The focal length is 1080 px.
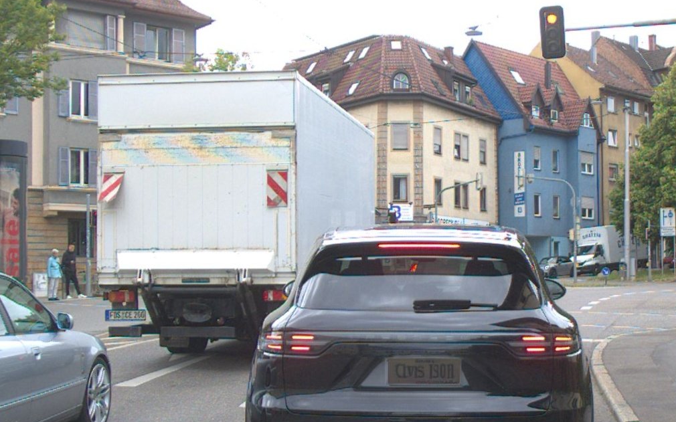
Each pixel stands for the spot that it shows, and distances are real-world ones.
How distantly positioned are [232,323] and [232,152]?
10.4 feet

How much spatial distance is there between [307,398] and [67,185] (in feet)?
163

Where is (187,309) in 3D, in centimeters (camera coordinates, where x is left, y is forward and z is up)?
(184, 1336, -116)

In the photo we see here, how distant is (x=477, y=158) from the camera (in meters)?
76.0

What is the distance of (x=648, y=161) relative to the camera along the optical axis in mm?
64255

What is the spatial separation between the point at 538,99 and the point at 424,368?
247 feet

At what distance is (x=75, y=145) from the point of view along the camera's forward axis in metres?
54.2

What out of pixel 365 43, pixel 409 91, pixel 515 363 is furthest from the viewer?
pixel 365 43

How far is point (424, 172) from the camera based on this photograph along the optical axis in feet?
228

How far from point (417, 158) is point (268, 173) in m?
56.3

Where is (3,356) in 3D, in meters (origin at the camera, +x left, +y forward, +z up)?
(2.12, 6.97, -0.89)

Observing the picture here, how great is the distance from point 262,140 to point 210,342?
3.78 m

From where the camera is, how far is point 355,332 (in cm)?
576

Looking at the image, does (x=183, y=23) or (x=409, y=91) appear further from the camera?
(x=409, y=91)

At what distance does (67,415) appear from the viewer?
8124mm

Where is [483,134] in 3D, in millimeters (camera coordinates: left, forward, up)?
(-10404, 77049, 5201)

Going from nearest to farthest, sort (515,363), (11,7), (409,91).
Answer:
(515,363)
(11,7)
(409,91)

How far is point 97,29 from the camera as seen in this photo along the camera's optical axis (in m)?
55.8

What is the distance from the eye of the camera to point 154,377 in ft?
41.8

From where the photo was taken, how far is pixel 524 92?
7897 centimetres

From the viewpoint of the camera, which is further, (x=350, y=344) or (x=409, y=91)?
(x=409, y=91)

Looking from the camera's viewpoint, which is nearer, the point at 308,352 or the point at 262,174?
the point at 308,352

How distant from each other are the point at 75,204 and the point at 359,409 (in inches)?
1975
